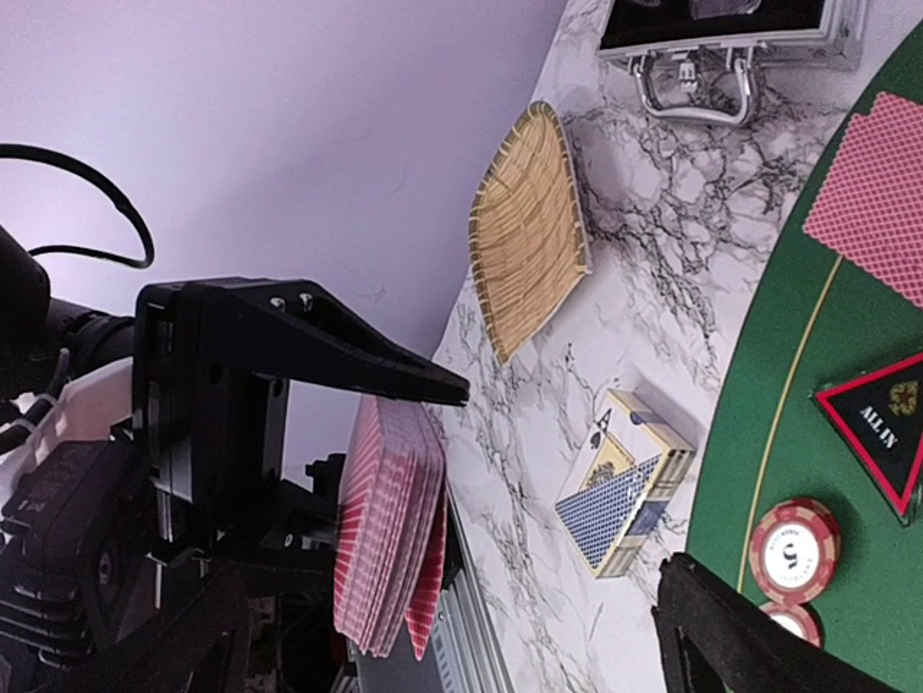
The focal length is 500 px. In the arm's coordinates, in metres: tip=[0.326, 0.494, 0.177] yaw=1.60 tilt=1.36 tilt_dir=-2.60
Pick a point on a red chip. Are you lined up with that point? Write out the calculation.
Red chip: at (796, 537)
Spot straight below the gripper: (454, 595)
Gap right in the image ≈ -0.003 m
Gap up in the image ≈ 0.009 m
Image right, in the arm's axes = (cos(yaw), sin(yaw)) = (cos(1.60), sin(1.60)) = (-0.029, 1.000)
Image up, in the arm's axes = (-sin(yaw), cos(yaw)) = (-1.000, -0.029)
Move = gap right × image right + gap up × image up = -0.003 × (-0.029, 1.000) + 0.009 × (-1.000, -0.029) = (-0.009, -0.003) m
Target = tip + move = (0.326, 0.494) + (-0.009, -0.003) = (0.317, 0.491) m
Distance to move = √((-0.009)² + (-0.003)²) = 0.009 m
Lined up (within 0.02 m)? 0.009 < 0.02, so yes
